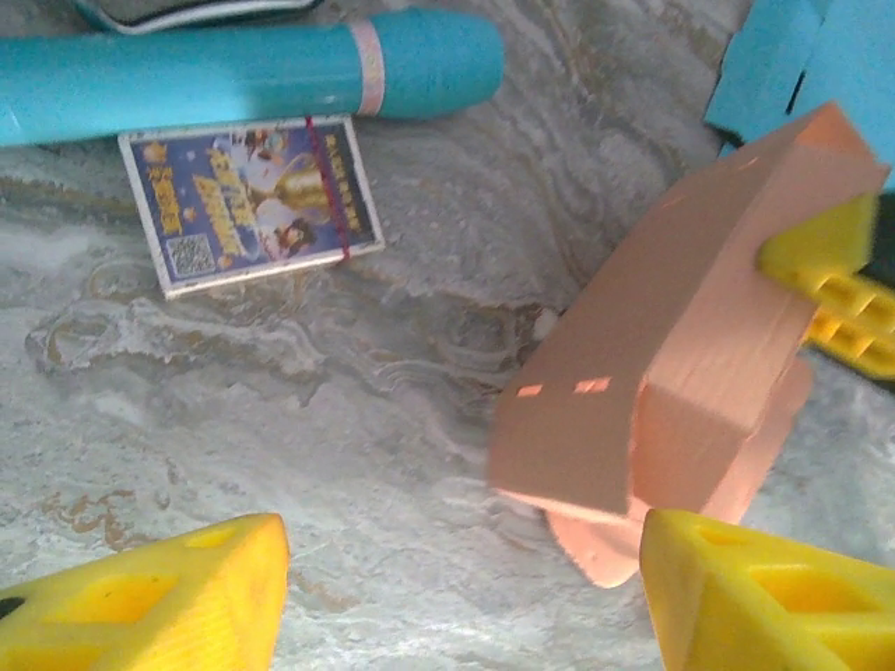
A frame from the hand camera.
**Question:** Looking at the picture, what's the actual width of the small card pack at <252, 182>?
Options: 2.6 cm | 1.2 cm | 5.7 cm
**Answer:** 5.7 cm

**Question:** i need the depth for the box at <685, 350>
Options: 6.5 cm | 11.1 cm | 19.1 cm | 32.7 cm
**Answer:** 19.1 cm

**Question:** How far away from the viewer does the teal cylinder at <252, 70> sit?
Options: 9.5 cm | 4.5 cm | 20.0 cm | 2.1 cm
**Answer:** 20.0 cm

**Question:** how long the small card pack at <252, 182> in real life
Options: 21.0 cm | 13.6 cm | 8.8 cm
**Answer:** 8.8 cm

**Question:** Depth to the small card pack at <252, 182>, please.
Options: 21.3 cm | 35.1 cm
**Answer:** 21.3 cm

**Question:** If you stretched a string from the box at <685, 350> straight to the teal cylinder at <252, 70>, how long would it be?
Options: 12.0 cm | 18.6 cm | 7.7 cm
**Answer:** 18.6 cm

